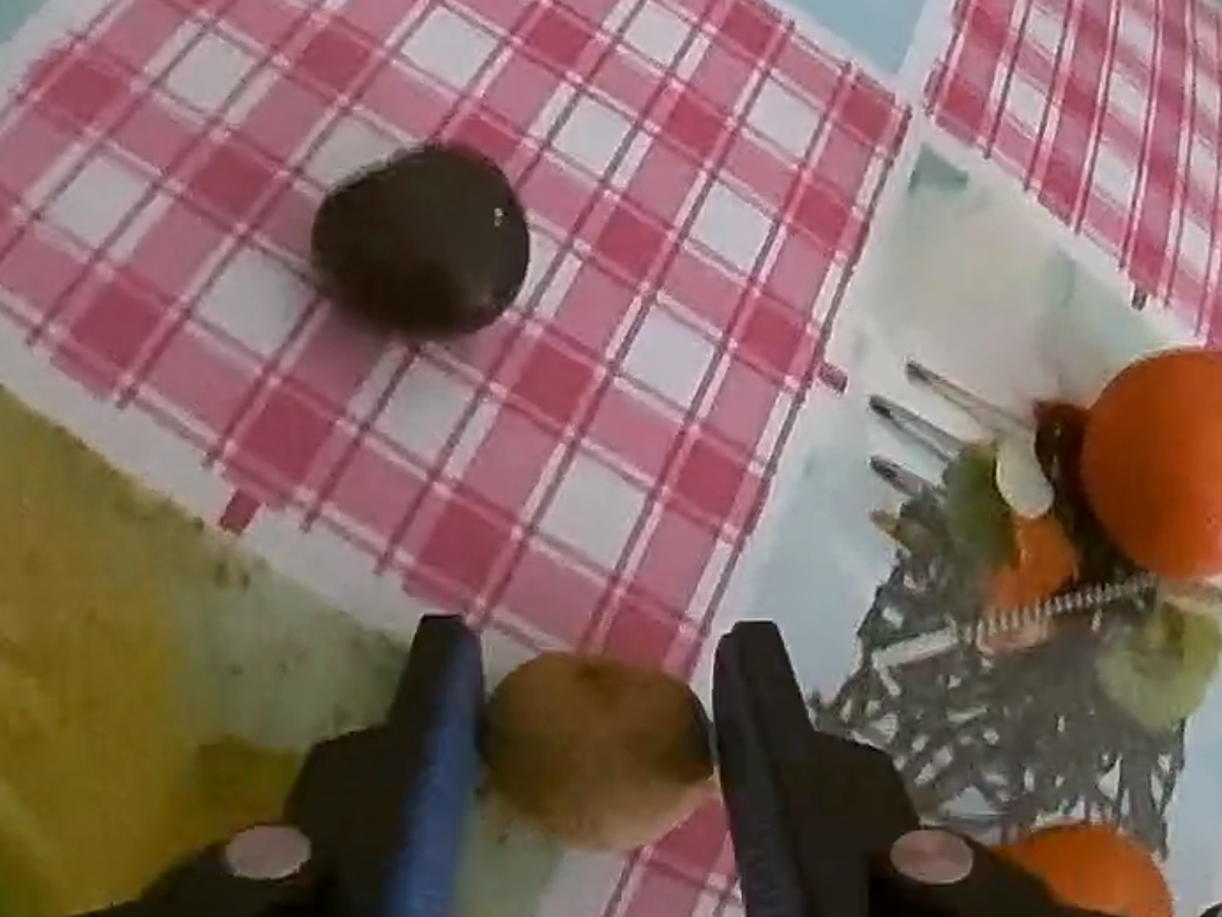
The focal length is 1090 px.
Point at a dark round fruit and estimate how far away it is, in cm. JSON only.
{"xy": [421, 244], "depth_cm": 13.0}
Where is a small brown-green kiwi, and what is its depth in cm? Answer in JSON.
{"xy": [597, 748], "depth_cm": 11.4}
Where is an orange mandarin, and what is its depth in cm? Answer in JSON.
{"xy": [1185, 460], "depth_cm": 15.5}
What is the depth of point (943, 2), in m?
0.212
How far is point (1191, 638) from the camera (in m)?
0.177
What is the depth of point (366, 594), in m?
0.129
